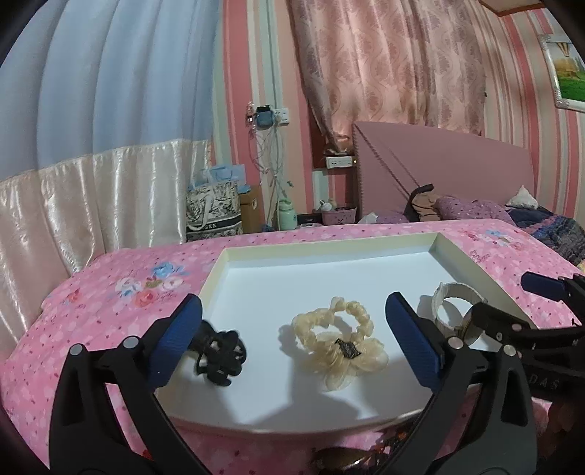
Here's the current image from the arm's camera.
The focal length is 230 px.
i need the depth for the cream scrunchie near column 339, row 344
It's 16.3 centimeters away.
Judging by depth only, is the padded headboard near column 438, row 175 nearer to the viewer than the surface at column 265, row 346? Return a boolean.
False
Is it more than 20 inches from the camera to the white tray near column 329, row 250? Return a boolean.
False
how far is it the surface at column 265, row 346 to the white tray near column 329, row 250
Around 16.2 centimeters.
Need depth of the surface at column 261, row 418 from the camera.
It's 12.2 centimeters away.
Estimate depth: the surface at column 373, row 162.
That's 110.2 centimeters.
